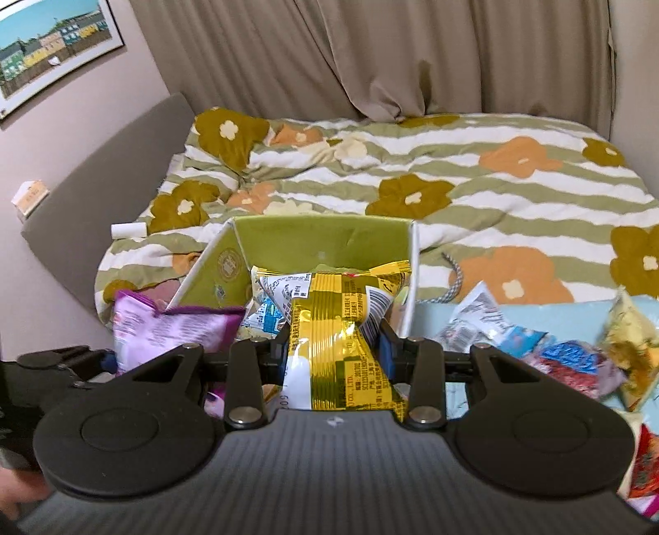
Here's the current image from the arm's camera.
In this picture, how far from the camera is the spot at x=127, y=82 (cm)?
106.9
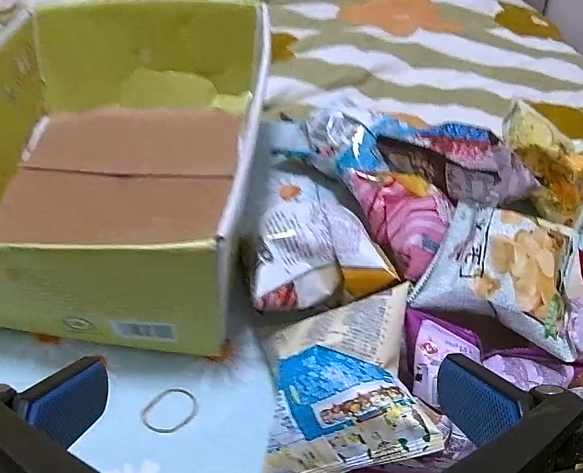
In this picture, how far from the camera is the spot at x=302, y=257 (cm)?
34.3
